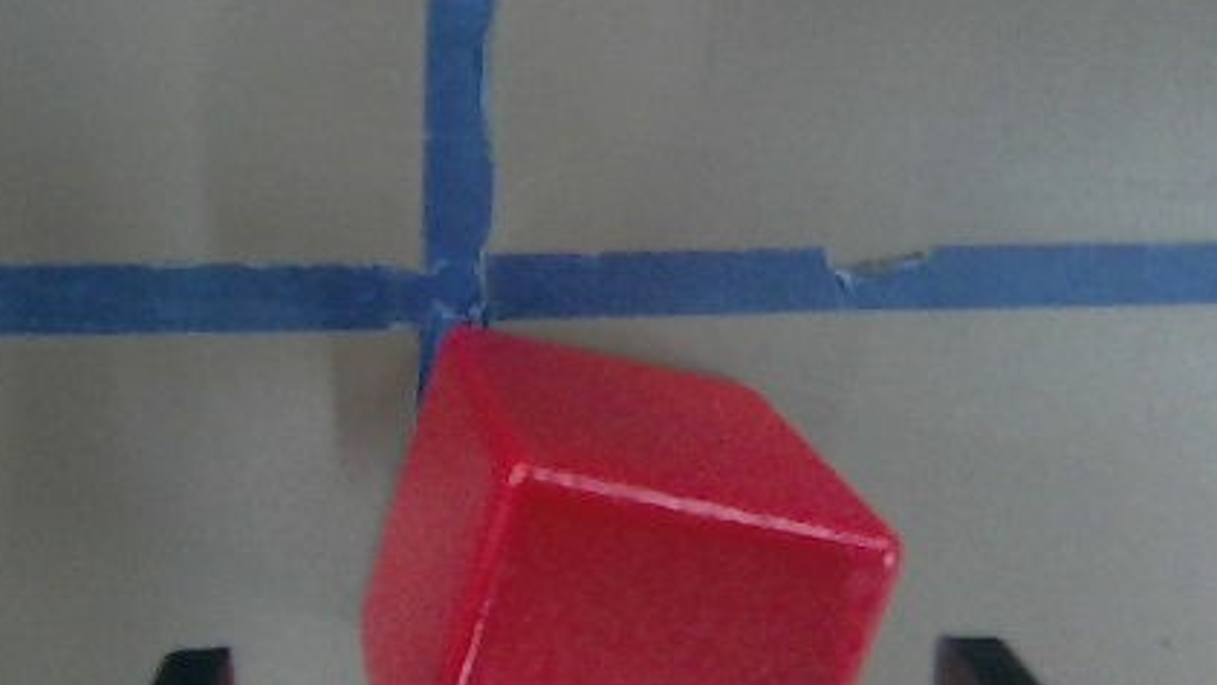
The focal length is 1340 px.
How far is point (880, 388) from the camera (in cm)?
20.1
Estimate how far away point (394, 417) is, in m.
0.191
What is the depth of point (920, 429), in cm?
20.3
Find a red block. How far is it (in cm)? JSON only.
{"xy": [628, 593], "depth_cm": 14.7}
